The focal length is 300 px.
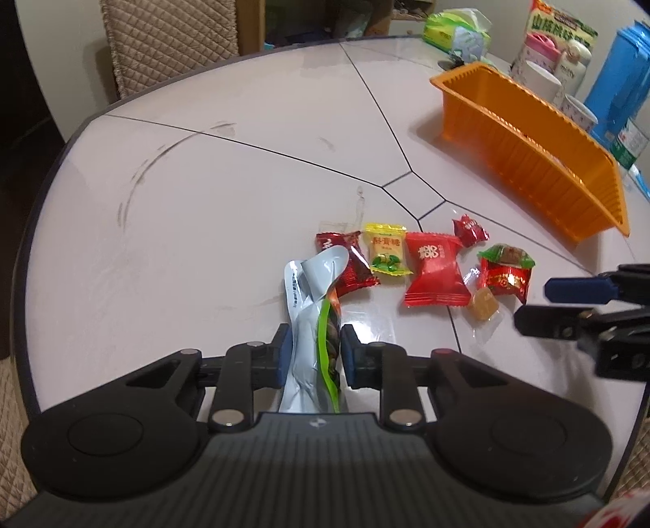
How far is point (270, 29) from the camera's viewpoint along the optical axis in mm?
1030

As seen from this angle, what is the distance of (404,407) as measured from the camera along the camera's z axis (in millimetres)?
64

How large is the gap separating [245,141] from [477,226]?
0.23 meters

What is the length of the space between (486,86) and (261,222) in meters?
0.41

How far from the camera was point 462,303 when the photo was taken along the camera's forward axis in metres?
0.19

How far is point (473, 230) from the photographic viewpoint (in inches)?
8.65

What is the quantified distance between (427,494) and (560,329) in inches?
5.55

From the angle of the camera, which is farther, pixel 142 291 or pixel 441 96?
pixel 441 96

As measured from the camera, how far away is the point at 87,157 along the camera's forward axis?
27.0 centimetres

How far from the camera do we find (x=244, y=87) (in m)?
0.35

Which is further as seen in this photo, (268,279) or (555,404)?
(268,279)

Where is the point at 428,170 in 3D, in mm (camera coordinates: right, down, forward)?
(113, -87, 285)

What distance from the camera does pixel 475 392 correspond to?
6.4cm

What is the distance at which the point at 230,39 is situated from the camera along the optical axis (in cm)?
81.2

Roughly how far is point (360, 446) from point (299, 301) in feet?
0.36

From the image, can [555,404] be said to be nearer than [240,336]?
Yes

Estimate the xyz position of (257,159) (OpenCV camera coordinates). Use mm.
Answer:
(-56, -92, 273)

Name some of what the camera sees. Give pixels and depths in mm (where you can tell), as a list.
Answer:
- green tissue box (454, 30)
- big red packet (434, 272): 190 mm
- dark red candy (352, 265)
- small red candy (469, 231): 220 mm
- yellow candy (386, 253): 209 mm
- blue jug (617, 94)
